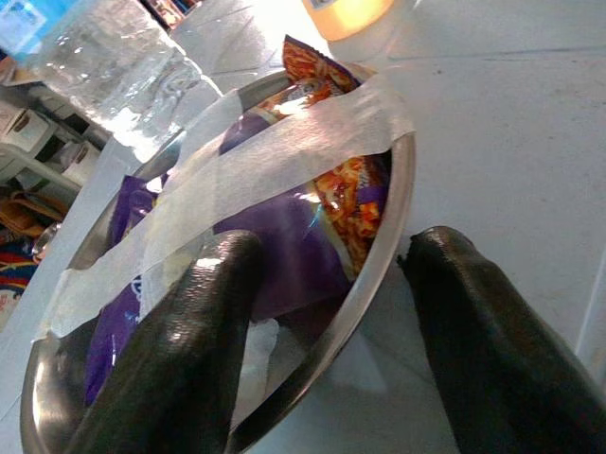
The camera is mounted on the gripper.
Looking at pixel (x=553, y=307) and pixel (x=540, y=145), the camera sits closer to pixel (x=553, y=307).
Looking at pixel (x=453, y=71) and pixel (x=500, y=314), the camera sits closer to pixel (x=500, y=314).
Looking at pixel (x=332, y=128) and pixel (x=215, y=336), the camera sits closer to pixel (x=215, y=336).
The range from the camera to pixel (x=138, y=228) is 153mm.
